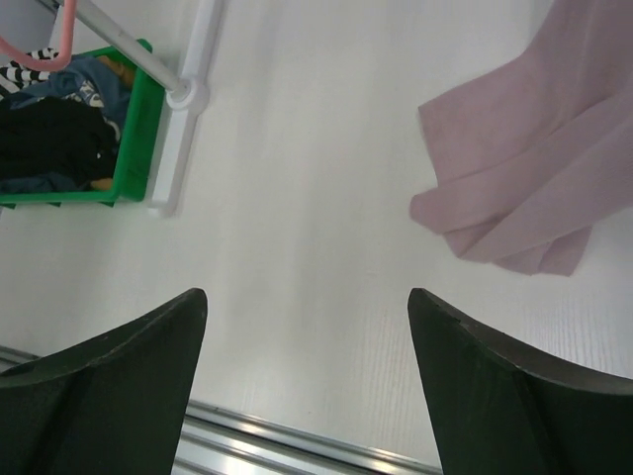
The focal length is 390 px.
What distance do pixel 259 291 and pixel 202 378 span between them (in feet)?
0.425

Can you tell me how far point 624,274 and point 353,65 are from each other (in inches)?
14.36

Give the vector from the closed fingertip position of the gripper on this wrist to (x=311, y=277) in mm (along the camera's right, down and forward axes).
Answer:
(-2, 22, 296)

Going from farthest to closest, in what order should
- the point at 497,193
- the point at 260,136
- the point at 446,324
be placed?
the point at 260,136 → the point at 497,193 → the point at 446,324

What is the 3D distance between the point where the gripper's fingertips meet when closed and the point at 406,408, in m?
0.285

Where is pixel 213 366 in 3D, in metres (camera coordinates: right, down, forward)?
(-0.126, 0.153, 0.470)

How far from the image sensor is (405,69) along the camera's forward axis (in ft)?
1.491

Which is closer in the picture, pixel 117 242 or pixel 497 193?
pixel 497 193

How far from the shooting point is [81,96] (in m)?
0.537

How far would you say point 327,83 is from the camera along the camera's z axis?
19.33 inches

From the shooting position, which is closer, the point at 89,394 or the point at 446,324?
the point at 89,394

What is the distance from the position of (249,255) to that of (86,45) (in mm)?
574

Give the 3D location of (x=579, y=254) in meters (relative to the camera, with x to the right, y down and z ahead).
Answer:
(0.239, 0.013, 0.348)

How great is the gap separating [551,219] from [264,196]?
0.317m

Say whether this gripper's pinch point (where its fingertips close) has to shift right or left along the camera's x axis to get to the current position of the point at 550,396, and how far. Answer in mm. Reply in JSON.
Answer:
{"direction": "right", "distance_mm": 41}

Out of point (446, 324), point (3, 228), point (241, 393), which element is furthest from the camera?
point (3, 228)

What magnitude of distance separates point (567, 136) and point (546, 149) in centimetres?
2.1

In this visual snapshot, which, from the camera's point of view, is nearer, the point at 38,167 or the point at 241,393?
the point at 241,393

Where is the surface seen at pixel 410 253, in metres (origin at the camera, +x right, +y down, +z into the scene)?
(0.099, 0.014, 0.407)

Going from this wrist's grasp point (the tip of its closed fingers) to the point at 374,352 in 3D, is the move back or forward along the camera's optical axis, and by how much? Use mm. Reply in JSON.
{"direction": "forward", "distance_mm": 251}

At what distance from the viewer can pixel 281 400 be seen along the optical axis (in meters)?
0.428

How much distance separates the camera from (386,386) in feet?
1.275

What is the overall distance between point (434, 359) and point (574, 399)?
6.3 cm

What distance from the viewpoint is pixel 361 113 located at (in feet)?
1.522

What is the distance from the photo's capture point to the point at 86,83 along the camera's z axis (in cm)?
52.9

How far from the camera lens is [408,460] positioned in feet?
1.204

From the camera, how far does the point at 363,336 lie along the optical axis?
0.408m
